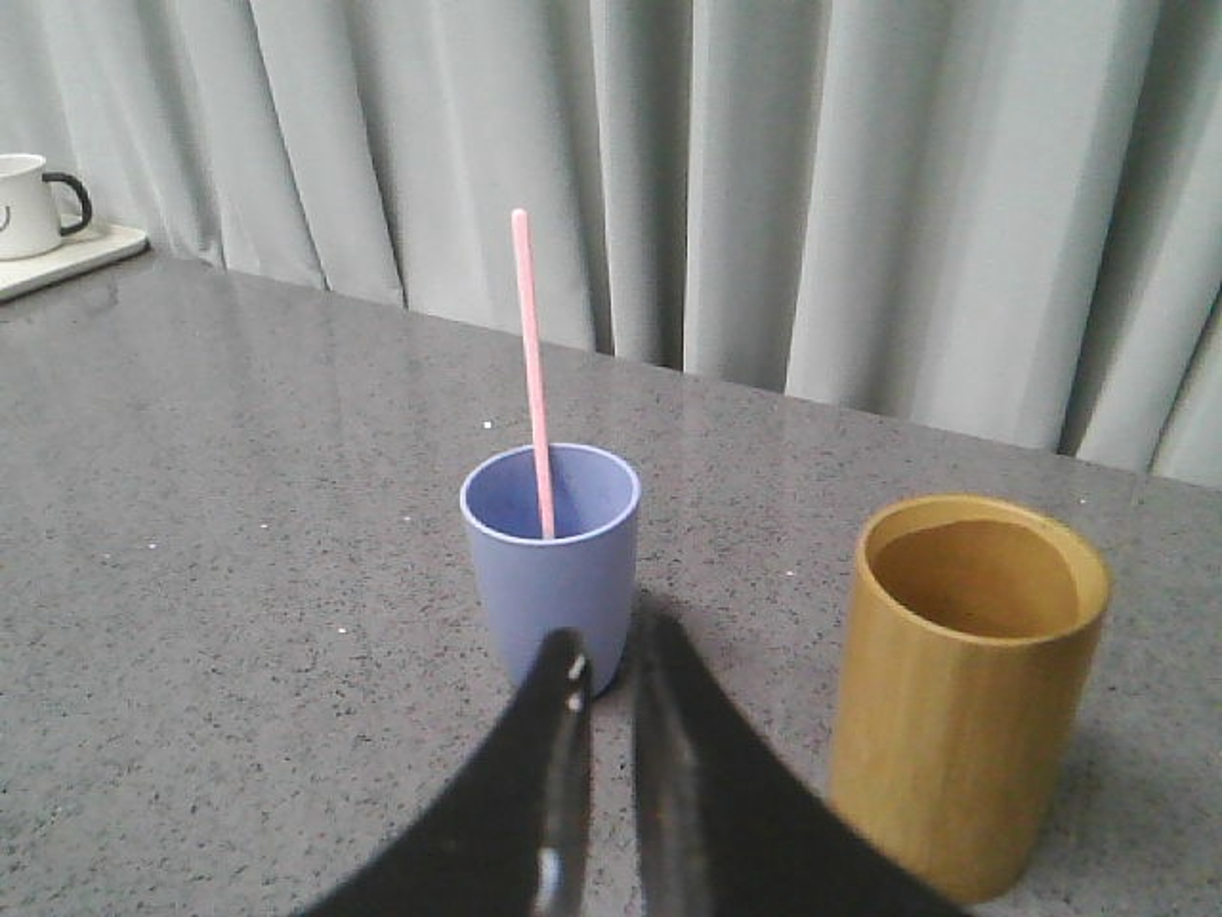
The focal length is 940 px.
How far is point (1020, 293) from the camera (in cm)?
58.2
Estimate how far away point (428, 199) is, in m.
0.798
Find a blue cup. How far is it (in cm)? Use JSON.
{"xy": [569, 581], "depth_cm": 38.2}
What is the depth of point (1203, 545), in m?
0.529
